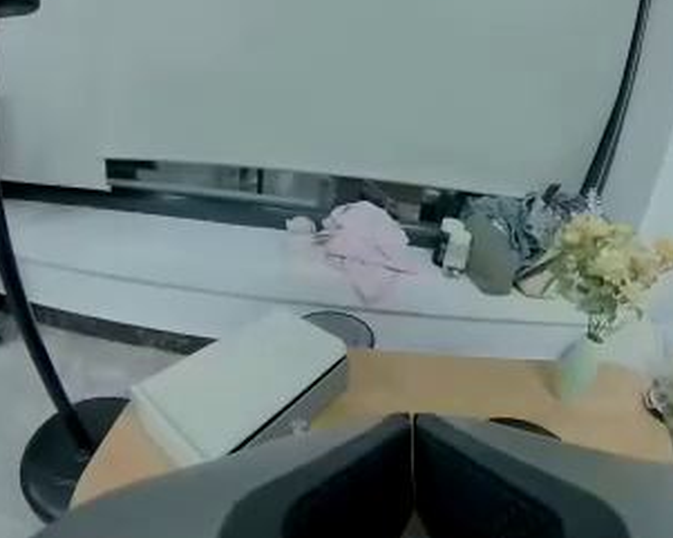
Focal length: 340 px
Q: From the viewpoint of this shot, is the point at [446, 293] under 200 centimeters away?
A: yes
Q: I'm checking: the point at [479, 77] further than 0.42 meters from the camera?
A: yes
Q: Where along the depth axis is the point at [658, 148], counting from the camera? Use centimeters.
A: 66 centimeters
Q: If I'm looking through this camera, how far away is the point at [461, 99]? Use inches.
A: 34 inches
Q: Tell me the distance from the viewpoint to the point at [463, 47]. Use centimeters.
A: 78 centimeters
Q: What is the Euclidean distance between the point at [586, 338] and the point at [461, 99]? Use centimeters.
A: 75 centimeters
